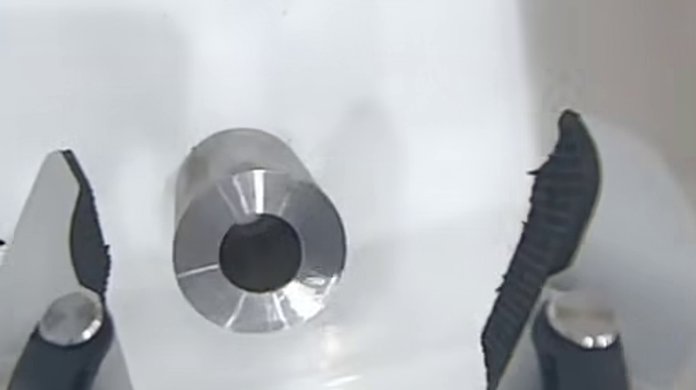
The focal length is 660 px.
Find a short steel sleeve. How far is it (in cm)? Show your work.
Location: (259, 252)
Endpoints: (175, 231), (344, 231)
Apparent span = 344 − 175 = 169 px
Actual span ≈ 3.6 cm
Depth = focal length × actual span ÷ apparent span = 660 × 3.6 ÷ 169 = 14.1 cm
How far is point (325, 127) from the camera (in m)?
0.19
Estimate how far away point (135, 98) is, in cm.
17.9
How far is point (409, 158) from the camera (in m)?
0.19
